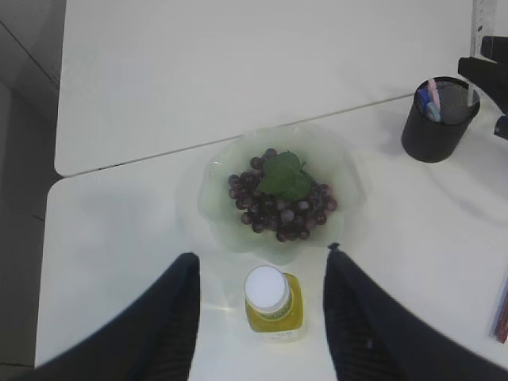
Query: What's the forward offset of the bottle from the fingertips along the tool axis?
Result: 0.182 m
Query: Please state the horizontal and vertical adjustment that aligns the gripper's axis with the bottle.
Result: right 0.014 m / down 0.157 m
